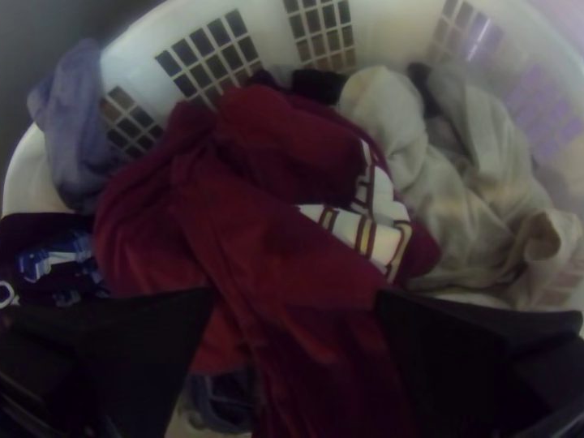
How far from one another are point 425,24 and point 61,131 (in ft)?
1.53

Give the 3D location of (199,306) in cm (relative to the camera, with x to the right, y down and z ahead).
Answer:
(-3.4, 3.2, 9.4)

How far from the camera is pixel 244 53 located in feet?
0.92

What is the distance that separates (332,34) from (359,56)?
0.07 meters

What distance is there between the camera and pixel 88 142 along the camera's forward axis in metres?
0.21

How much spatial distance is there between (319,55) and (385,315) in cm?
34.1

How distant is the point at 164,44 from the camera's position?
21.9 cm

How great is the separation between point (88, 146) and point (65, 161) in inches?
1.08

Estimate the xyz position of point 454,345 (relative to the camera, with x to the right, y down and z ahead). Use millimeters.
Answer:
(42, 32, 57)

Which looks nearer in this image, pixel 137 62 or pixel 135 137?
pixel 137 62

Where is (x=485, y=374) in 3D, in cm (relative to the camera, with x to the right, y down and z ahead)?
(4.4, 3.5, 4.5)

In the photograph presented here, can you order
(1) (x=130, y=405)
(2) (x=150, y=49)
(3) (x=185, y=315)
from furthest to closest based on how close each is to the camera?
(2) (x=150, y=49)
(3) (x=185, y=315)
(1) (x=130, y=405)

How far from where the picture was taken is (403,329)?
0.275ft

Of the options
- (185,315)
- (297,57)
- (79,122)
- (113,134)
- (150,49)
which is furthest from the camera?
(297,57)

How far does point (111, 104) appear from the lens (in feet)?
0.78

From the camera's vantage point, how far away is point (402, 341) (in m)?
0.08

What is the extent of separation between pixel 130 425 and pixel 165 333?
0.03 meters

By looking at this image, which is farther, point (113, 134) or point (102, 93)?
point (113, 134)

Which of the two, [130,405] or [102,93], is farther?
[102,93]

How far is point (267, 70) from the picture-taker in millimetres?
309

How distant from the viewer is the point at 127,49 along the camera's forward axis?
0.657 ft

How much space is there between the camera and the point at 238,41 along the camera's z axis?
10.27 inches
